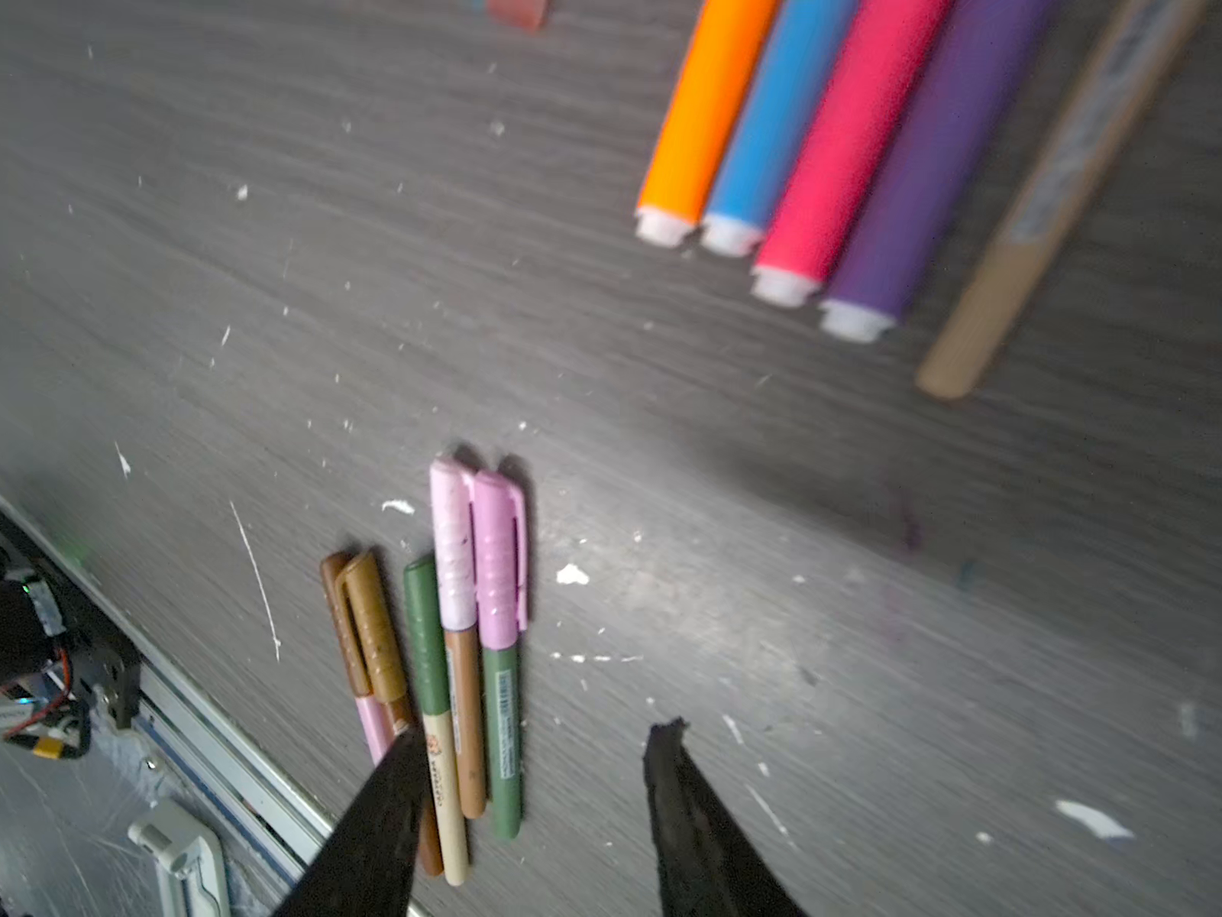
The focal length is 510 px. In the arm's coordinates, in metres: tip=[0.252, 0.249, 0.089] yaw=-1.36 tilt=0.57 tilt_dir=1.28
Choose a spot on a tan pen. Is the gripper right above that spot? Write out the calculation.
Tan pen: pixel (1148, 33)
Going straight down, the gripper lands at: (657, 591)
Gap right in the picture: about 0.081 m
Gap up in the picture: about 0.117 m
Picture right, in the arm's axes = (cos(yaw), sin(yaw)) = (cos(-1.36), sin(-1.36)) = (0.209, -0.978)
Picture up, in the arm's axes = (-sin(yaw), cos(yaw)) = (0.978, 0.209)
Move = gap right * picture right + gap up * picture up = 0.081 * (0.209, -0.978) + 0.117 * (0.978, 0.209) = (0.131, -0.055) m
New position = tip + move = (0.252, 0.249) + (0.131, -0.055) = (0.383, 0.194) m
Distance to move = sqrt(0.131^2 + (-0.055)^2) = 0.142 m
Lined up (within 0.02 m)? 0.142 >= 0.02, so no
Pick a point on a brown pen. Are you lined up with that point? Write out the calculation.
Brown pen: pixel (359, 581)
Going straight down, the gripper lands at: (657, 591)
Gap right in the picture: about -0.117 m
Gap up in the picture: about -0.017 m
Picture right, in the arm's axes = (cos(yaw), sin(yaw)) = (cos(-1.36), sin(-1.36)) = (0.209, -0.978)
Picture up, in the arm's axes = (-sin(yaw), cos(yaw)) = (0.978, 0.209)
Move = gap right * picture right + gap up * picture up = -0.117 * (0.209, -0.978) + (-0.017) * (0.978, 0.209) = (-0.041, 0.111) m
New position = tip + move = (0.252, 0.249) + (-0.041, 0.111) = (0.211, 0.360) m
Distance to move = sqrt((-0.041)^2 + 0.111^2) = 0.118 m
Lined up (within 0.02 m)? 0.118 >= 0.02, so no
